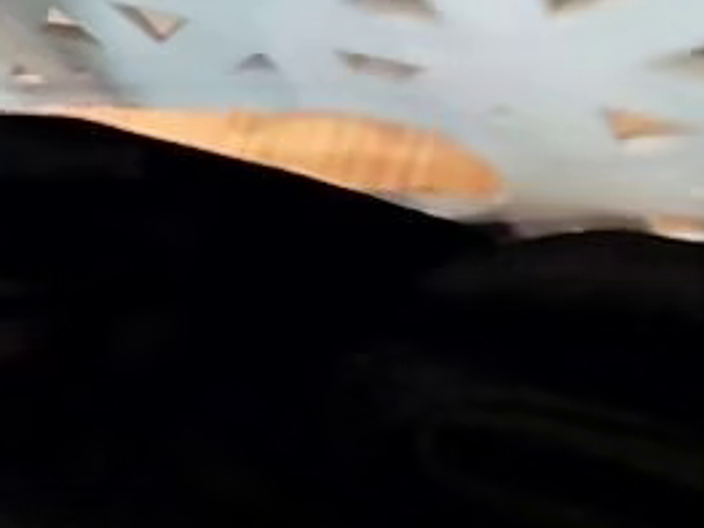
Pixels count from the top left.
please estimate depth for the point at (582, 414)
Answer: Around 12 centimeters.
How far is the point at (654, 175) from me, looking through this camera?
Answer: Around 12 centimeters.
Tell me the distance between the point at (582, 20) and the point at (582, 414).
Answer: Around 5 centimeters.
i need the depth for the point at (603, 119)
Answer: Around 11 centimeters.
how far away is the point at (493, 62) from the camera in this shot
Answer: Around 10 centimeters.
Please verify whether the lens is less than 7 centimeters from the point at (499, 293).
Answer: No.
